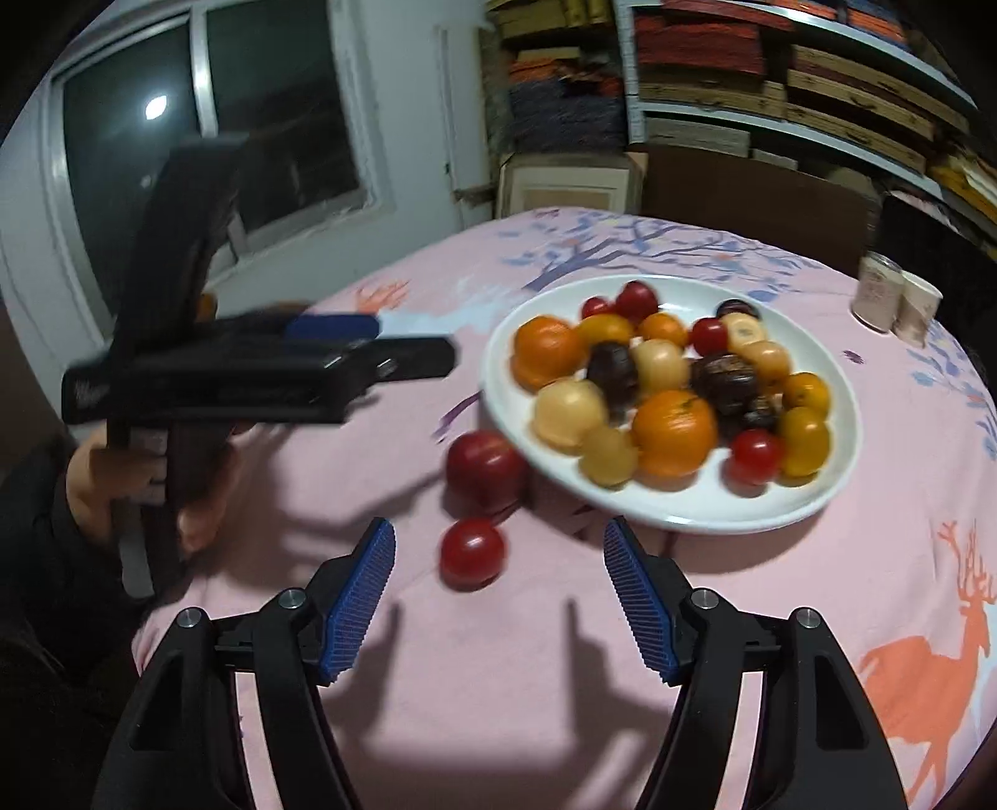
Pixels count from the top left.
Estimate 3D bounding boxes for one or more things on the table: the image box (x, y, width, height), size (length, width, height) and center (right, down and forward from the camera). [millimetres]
red apple: [446, 430, 83, 84]; [35, 31, 34]; [-5, 38, 183] mm

